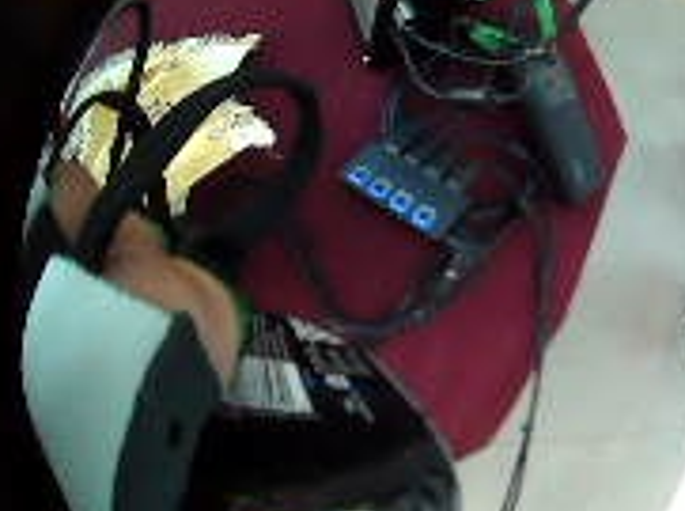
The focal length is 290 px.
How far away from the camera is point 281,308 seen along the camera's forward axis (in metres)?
0.24

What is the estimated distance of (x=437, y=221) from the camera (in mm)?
182

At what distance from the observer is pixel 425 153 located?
21.0 cm

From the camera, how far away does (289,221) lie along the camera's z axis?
243mm

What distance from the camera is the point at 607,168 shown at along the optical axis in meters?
0.21

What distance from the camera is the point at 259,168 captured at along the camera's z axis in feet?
0.80

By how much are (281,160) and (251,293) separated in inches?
4.20

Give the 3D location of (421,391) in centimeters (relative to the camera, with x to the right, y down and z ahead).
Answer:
(6.5, 12.5, 23.9)

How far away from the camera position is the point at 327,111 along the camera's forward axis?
24.4cm

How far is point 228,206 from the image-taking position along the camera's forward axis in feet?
0.79

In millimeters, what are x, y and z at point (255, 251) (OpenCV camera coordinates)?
(-71, -4, 243)

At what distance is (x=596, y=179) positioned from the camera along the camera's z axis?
7.50 inches

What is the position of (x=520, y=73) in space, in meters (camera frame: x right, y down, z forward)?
(0.132, -0.165, 0.192)
